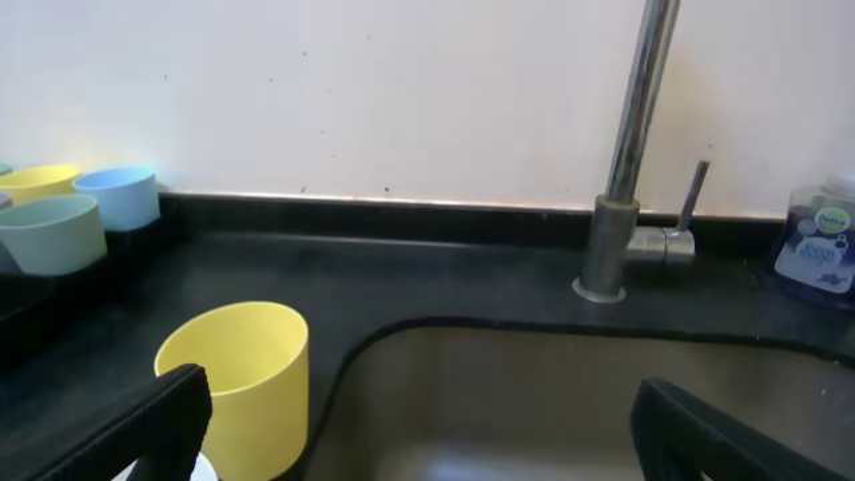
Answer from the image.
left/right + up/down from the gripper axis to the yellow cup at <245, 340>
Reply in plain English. The gripper should go 11.2 cm left and 10.3 cm down.
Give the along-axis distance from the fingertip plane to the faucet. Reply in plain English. Still 27.3 cm.
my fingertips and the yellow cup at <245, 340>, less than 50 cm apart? Yes.
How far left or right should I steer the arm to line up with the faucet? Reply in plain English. That's 16.7 cm right.
